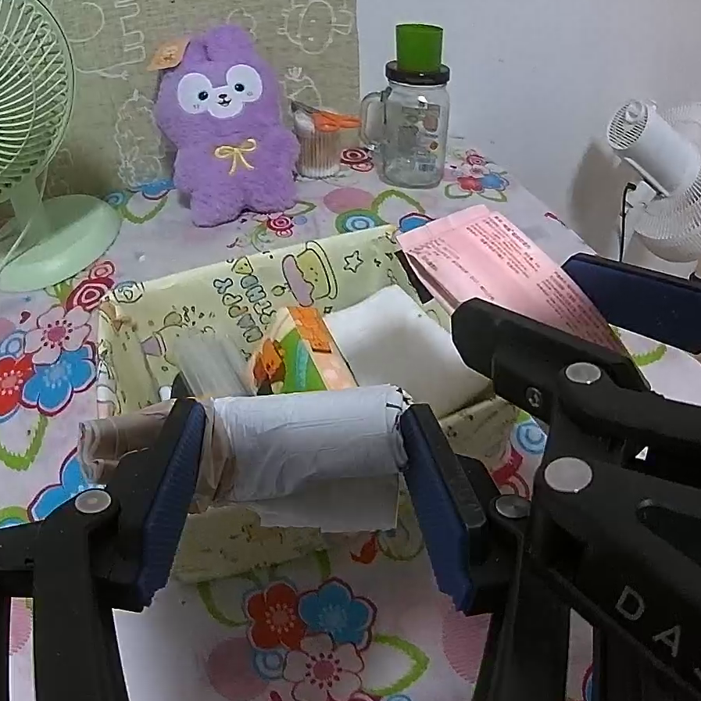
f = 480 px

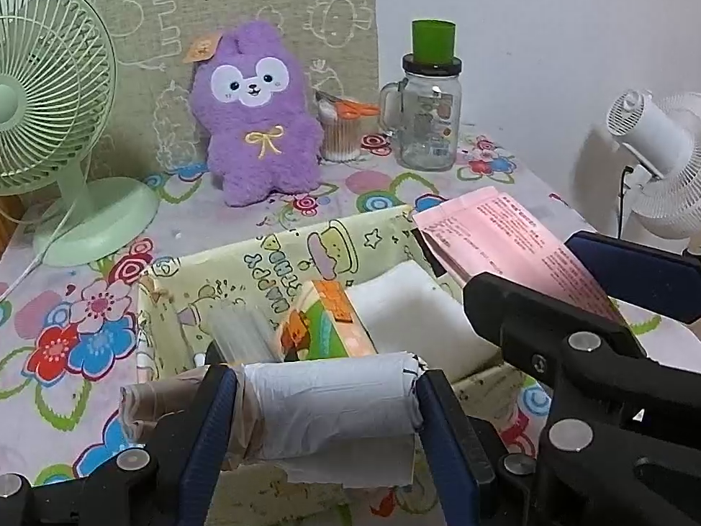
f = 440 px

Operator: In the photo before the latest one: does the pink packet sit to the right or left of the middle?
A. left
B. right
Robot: B
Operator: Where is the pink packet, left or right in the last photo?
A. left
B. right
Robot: B
